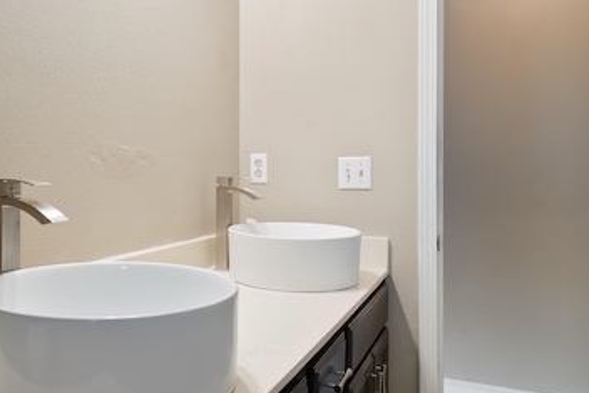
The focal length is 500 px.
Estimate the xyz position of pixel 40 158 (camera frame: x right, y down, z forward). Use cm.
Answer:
(-53, -8, 97)

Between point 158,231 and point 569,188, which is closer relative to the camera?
point 158,231

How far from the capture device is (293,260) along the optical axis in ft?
4.34

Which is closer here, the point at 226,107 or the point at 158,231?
the point at 158,231

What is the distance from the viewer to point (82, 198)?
3.56 feet

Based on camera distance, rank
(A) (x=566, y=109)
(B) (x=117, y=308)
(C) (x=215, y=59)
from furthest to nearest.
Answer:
(A) (x=566, y=109)
(C) (x=215, y=59)
(B) (x=117, y=308)

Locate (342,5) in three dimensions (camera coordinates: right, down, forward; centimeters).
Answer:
(15, -65, 174)

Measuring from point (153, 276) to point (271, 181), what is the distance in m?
0.96

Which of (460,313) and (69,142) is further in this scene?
(460,313)

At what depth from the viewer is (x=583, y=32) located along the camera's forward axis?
97.5 inches

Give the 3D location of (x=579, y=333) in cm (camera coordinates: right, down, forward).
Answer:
(125, 61, 254)

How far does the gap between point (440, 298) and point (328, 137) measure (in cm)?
64

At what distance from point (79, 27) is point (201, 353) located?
0.82 metres

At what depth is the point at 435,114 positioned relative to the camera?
165cm

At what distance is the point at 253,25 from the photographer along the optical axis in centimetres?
184

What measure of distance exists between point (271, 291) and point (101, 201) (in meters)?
0.50

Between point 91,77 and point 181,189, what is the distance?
468 mm

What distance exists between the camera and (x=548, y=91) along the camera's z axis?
2534mm

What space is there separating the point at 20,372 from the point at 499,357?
98.4 inches

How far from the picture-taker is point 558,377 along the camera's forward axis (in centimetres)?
257

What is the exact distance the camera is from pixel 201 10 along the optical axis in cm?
158

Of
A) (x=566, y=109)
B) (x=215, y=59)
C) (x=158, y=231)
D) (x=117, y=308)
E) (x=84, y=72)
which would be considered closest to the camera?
(x=117, y=308)

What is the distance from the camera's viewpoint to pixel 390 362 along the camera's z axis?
1747 mm
